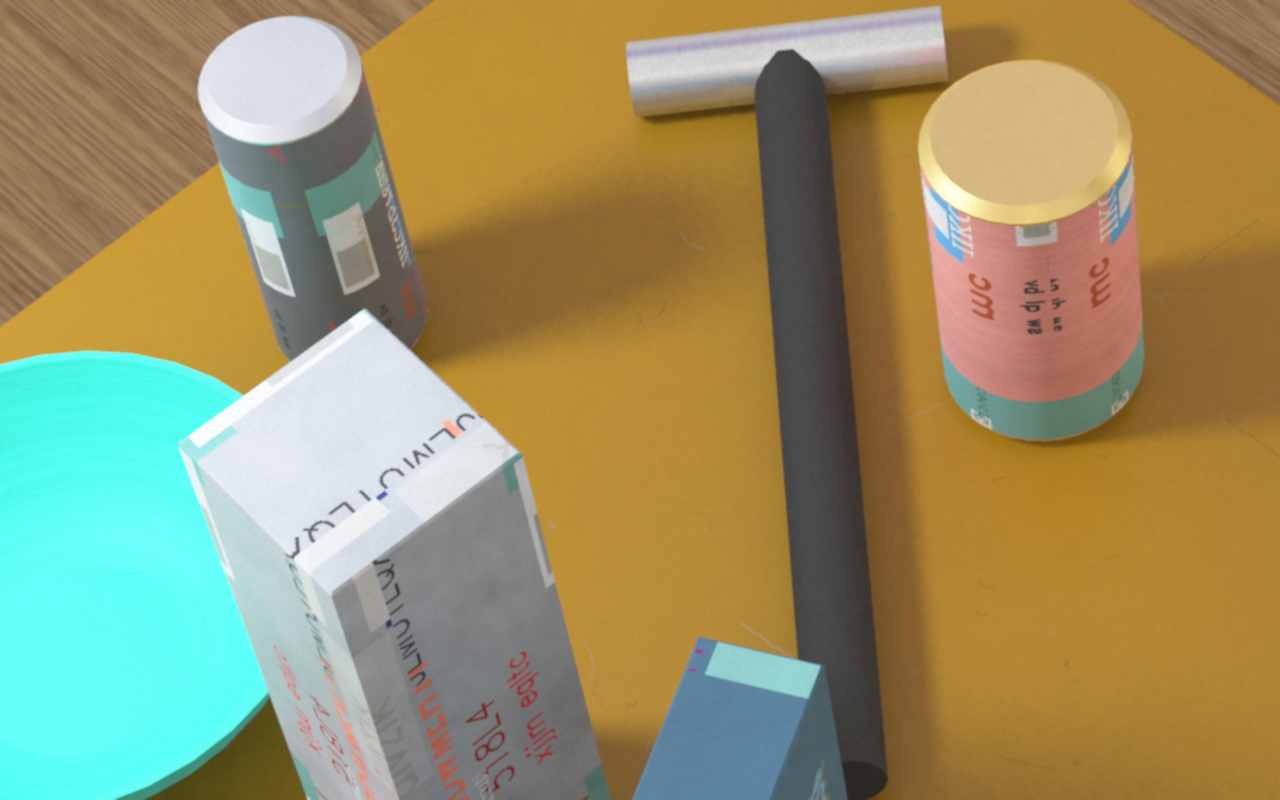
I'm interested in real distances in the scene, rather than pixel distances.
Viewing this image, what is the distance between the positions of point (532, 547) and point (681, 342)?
0.270 metres

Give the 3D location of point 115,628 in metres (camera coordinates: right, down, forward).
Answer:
(-0.172, 0.075, 1.404)

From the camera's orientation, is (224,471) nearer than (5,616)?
Yes

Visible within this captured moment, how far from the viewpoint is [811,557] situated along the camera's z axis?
1361mm

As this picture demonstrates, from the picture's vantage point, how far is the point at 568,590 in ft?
4.577

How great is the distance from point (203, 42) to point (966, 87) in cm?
156.0

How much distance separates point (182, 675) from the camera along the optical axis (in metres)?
1.390

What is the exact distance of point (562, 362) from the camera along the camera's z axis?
145.1cm

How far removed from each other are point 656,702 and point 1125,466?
0.173 meters

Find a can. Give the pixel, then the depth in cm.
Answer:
[1034, 248], 132.0 cm

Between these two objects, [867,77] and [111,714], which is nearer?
[111,714]

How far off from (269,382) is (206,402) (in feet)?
0.734

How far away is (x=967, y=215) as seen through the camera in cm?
131.6

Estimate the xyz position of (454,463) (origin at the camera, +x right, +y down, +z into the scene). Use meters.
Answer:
(-0.050, 0.017, 1.159)

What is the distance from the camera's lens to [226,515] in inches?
46.47

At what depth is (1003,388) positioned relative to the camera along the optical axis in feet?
4.535

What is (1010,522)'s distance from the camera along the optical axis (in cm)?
138.9

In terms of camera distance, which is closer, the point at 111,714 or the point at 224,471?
the point at 224,471
